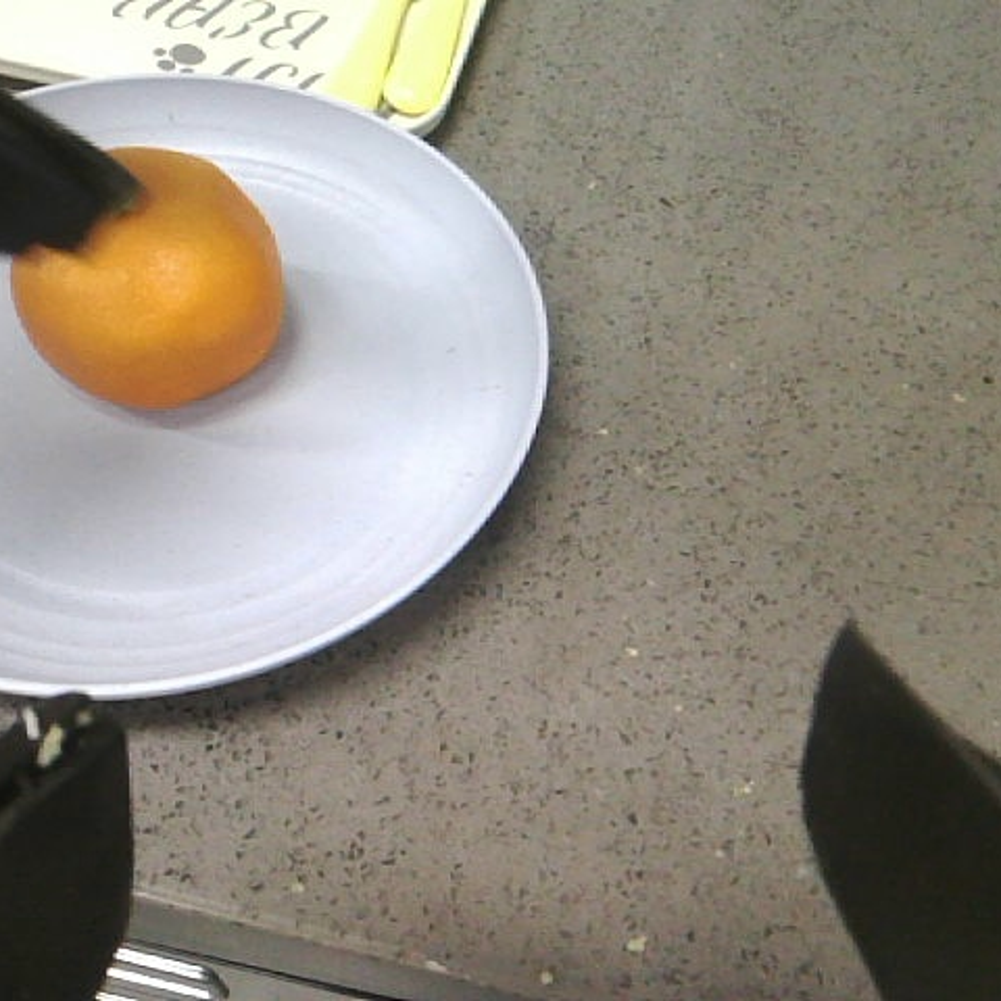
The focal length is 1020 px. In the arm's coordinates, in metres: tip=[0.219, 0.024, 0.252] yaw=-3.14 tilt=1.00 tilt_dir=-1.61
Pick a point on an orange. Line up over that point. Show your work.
Orange: at (157, 293)
Going straight down, the gripper lands at: (428, 996)
Error right in the picture ≈ -0.072 m
Error up in the picture ≈ 0.154 m
Picture right, in the arm's axes = (cos(yaw), sin(yaw)) = (cos(-3.14), sin(-3.14)) = (-1.000, -0.002)
Picture up, in the arm's axes = (-sin(yaw), cos(yaw)) = (0.002, -1.000)
Move = error right · picture right + error up · picture up = -0.072 · (-1.000, -0.002) + 0.154 · (0.002, -1.000) = (0.072, -0.154) m
Target = tip + move = (0.219, 0.024) + (0.072, -0.154) = (0.291, -0.130) m
Distance to move = √(0.072² + (-0.154)²) = 0.170 m
Already lined up (within 0.02 m)? 0.170 ≥ 0.02, so no
